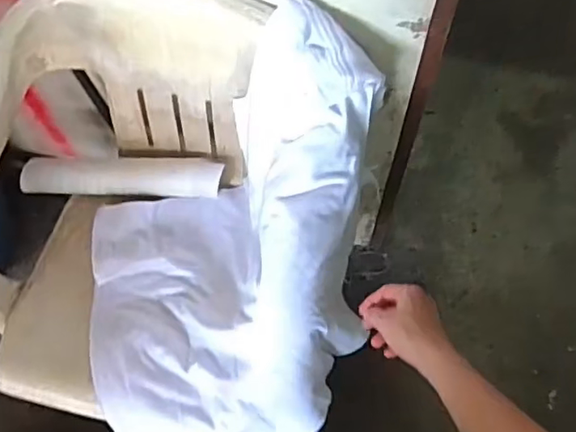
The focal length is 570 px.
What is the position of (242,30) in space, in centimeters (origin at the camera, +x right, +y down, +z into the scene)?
(-6.5, -26.6, 79.8)

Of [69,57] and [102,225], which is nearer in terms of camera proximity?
[69,57]

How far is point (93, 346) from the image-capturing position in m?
0.89

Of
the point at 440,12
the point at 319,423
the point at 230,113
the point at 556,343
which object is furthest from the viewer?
the point at 556,343

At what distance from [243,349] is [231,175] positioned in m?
0.36

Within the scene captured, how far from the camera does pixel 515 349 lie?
135.3 cm

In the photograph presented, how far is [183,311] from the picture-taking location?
0.90 m

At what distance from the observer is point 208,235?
3.245ft

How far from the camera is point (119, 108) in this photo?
958 mm

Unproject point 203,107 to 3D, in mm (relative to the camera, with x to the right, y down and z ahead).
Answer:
(-138, -178, 921)

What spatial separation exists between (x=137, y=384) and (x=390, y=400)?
0.62 metres

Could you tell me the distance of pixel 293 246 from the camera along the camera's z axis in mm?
741

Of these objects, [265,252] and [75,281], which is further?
[75,281]

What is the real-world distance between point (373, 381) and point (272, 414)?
21.38 inches

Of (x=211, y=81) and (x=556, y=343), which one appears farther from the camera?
(x=556, y=343)

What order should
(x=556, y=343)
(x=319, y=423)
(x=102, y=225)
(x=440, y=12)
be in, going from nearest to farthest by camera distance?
(x=440, y=12) < (x=319, y=423) < (x=102, y=225) < (x=556, y=343)

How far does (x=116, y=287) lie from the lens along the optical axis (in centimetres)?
94.0

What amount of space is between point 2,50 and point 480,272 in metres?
1.13

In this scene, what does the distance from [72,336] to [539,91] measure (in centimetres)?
143.8

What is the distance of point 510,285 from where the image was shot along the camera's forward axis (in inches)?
54.41

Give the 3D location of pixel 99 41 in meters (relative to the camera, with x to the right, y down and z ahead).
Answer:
(-0.285, -0.264, 0.849)

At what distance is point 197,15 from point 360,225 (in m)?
0.69

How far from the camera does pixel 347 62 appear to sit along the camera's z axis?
29.26 inches
